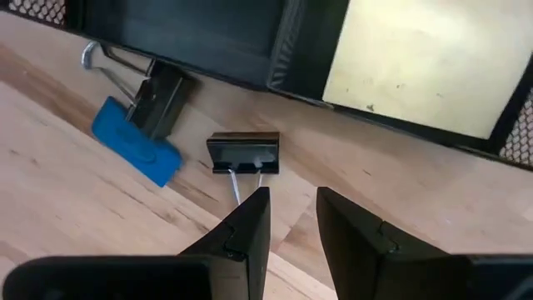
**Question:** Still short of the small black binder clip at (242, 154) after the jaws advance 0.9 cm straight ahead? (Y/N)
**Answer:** Y

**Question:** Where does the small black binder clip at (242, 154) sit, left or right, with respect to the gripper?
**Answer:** Left

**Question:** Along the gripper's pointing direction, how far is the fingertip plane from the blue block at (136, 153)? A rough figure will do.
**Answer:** 0.03 m

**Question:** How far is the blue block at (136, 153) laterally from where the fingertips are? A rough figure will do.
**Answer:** Left: 0.08 m

